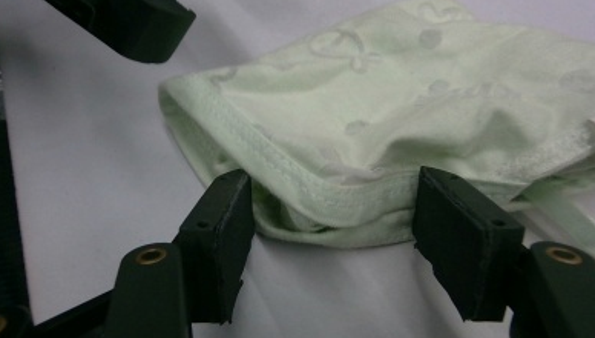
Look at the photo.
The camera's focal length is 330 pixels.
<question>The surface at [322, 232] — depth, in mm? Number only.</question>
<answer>98</answer>
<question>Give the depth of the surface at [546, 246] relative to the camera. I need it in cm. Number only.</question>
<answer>6.0</answer>
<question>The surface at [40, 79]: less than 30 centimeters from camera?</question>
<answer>yes</answer>
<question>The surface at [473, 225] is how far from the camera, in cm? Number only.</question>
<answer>6.4</answer>
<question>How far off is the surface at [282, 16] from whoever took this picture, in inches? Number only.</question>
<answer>6.6</answer>
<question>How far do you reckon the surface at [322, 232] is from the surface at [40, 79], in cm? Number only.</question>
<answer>14.2</answer>
